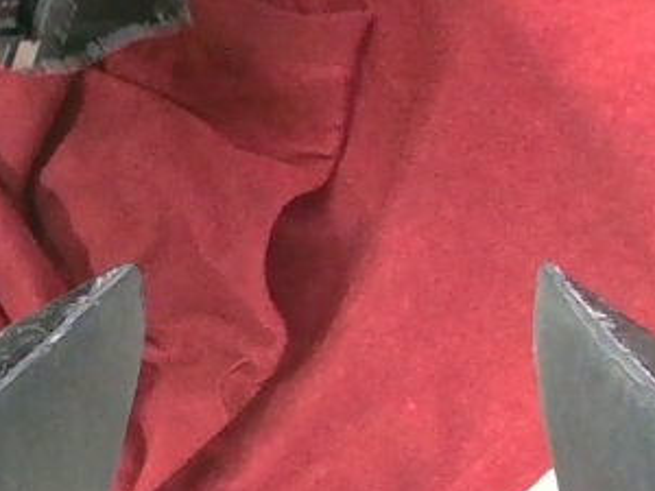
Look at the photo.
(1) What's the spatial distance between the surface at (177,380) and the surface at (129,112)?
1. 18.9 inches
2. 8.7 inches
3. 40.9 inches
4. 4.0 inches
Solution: 4
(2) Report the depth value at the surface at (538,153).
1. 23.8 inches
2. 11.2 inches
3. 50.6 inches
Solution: 2
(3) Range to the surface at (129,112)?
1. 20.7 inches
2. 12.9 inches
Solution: 2
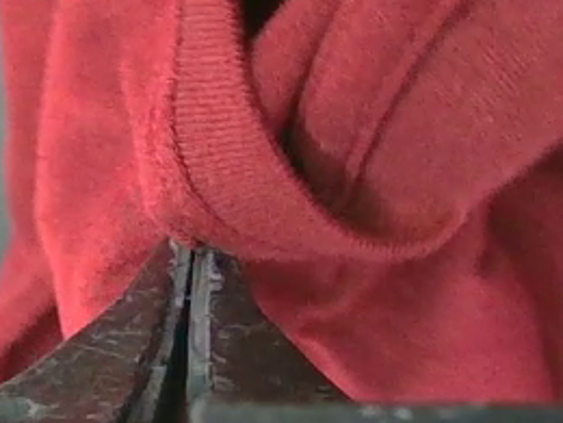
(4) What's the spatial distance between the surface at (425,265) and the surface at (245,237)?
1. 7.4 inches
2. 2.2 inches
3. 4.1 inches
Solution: 2
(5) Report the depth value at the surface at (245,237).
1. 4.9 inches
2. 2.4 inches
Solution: 1
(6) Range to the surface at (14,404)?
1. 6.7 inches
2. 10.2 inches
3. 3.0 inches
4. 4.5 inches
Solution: 3
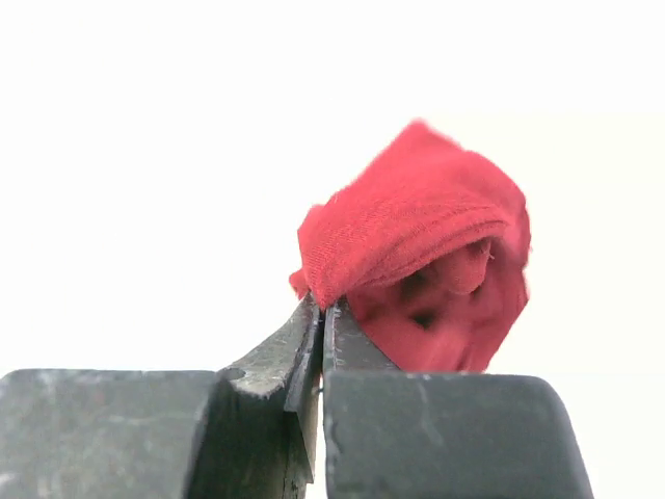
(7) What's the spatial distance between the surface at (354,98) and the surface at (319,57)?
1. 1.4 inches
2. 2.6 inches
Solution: 2
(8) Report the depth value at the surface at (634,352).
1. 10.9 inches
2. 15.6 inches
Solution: 2
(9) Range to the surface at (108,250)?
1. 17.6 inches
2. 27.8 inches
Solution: 1
